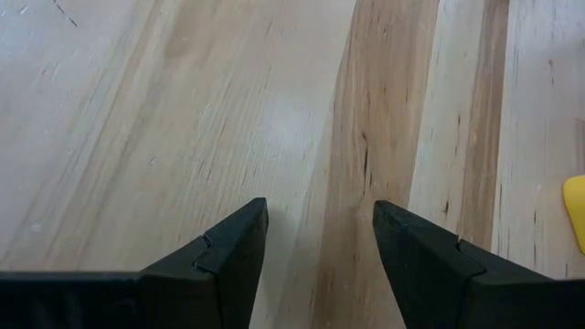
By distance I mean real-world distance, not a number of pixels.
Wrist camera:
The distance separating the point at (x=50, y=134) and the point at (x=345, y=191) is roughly 4.2 inches.
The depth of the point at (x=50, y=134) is 3.9 inches.
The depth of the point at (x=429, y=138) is 5.4 inches.
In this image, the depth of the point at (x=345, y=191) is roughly 4.7 inches.
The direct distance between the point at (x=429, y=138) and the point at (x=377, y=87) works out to 1.3 inches.
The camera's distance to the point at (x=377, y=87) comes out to 5.3 inches.
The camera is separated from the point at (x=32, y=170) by 3.8 inches.
